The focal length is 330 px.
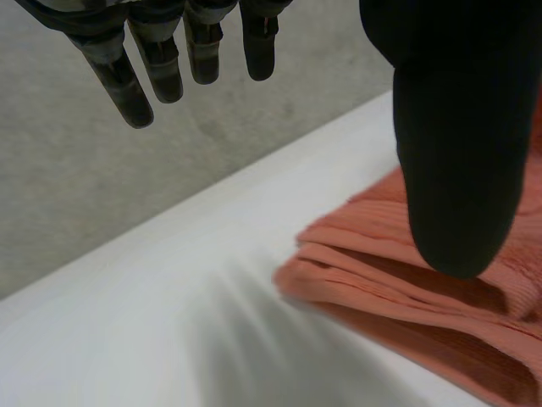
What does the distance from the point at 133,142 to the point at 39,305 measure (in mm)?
317

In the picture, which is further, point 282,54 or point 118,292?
point 282,54

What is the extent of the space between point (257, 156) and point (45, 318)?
0.481m

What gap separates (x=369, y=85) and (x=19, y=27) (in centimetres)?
71.4

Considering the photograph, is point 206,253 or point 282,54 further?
point 282,54

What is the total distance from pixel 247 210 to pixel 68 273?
1.105 ft

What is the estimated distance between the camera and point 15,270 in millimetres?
595

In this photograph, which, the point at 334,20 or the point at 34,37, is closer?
the point at 34,37

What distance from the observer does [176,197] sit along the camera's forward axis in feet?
2.249

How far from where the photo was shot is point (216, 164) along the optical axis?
70.8 cm

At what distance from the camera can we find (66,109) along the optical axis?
0.580 m

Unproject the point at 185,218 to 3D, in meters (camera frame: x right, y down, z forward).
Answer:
(-0.160, 0.022, 0.621)

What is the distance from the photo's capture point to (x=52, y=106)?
57.0cm

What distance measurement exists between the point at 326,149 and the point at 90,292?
0.495 metres

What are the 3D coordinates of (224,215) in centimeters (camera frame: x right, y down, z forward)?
(-8.2, 1.7, 58.3)

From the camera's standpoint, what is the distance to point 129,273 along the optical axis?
1.712 feet

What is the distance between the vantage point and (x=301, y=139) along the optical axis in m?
0.769

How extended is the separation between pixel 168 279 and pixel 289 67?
518 millimetres

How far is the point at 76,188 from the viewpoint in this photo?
0.610m

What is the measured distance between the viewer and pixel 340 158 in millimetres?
633

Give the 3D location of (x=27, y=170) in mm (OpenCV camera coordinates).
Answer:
(-426, -62, 574)
